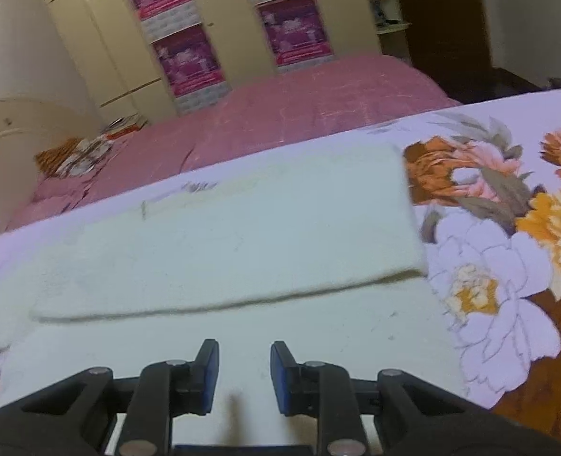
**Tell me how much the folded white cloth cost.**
The photo doesn't show what the folded white cloth cost, so I can't tell.

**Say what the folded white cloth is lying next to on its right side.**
It is lying next to a colourful floral pattern on the fabric to its right.

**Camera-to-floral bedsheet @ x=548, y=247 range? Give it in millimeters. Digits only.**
197

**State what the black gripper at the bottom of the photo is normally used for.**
It is normally used for grasping and holding objects.

